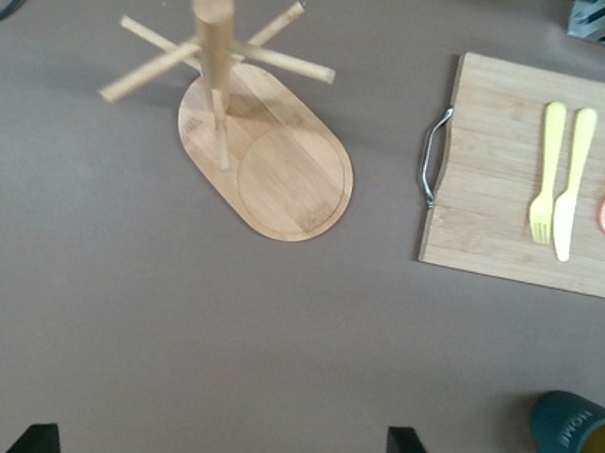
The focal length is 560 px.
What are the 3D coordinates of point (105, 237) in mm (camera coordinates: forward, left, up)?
(599, 219, -13)

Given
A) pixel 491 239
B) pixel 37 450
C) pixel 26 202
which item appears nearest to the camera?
pixel 37 450

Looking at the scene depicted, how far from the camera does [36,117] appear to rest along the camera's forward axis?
0.588 meters

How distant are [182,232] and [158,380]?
0.170m

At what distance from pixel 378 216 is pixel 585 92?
0.893ft

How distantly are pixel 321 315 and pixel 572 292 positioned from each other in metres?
0.301

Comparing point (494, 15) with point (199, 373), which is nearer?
point (199, 373)

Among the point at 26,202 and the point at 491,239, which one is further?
the point at 491,239

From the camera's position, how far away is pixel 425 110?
2.130ft

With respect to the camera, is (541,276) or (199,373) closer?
(199,373)

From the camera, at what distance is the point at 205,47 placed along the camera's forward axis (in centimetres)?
37.9

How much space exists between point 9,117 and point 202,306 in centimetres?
29.6

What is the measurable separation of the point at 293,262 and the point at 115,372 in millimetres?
236

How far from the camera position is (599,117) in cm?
65.9

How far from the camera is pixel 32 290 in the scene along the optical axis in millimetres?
588

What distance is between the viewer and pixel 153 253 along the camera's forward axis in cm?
60.7

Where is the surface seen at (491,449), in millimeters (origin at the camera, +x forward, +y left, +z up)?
(665, -223, -266)

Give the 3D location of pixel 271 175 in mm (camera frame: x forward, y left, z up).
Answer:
(616, 36, 56)

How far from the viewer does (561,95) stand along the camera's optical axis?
65.2 cm

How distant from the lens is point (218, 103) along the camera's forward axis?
49.5 centimetres

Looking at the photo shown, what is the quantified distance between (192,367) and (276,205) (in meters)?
0.207

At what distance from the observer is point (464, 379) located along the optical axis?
659mm

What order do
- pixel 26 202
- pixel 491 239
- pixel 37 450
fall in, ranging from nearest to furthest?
pixel 37 450 < pixel 26 202 < pixel 491 239
